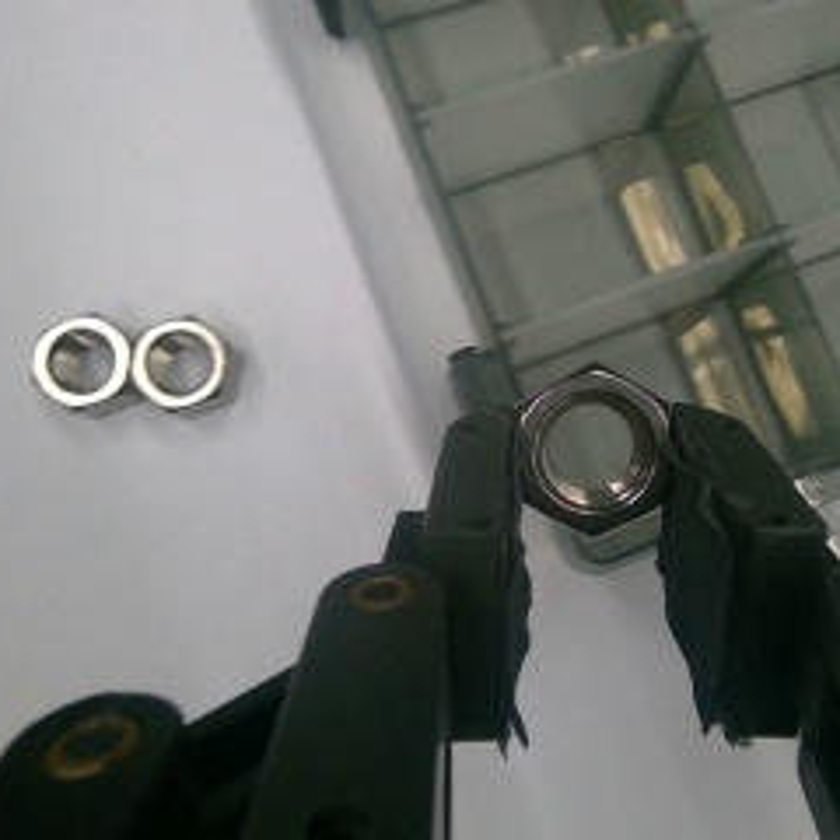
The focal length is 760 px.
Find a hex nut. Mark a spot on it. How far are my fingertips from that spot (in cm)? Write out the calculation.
Where the fingertips would meet: pixel (587, 464), depth ≈ 11.2 cm
Hex nut: pixel (593, 509), depth ≈ 10.4 cm
Ahead = object depth − fingertip depth = 10.4 − 11.2 = -0.8 cm
Right of the fingertips ≈ 0.0 cm
Down from the fingertips ≈ 0.6 cm
Distance = √(ahead² + right² + down²) = √((-0.8)² + 0.0² + 0.6²) = 1.0 cm
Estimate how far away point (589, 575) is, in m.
0.187
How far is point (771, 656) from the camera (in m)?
0.077
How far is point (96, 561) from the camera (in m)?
0.175
